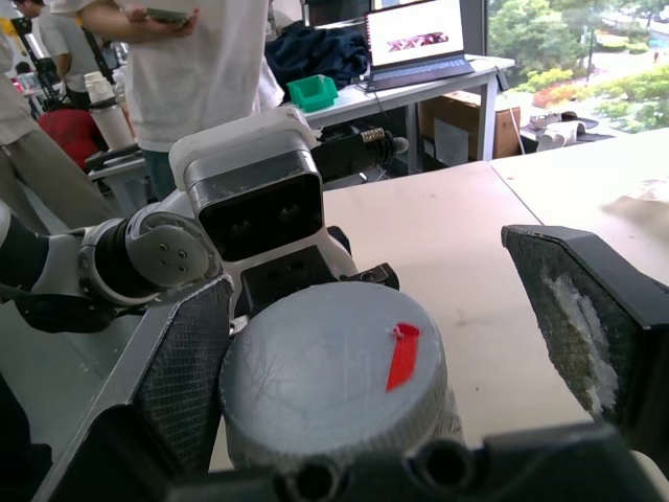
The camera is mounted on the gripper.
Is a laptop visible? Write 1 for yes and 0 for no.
1
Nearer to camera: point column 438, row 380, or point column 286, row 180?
point column 438, row 380
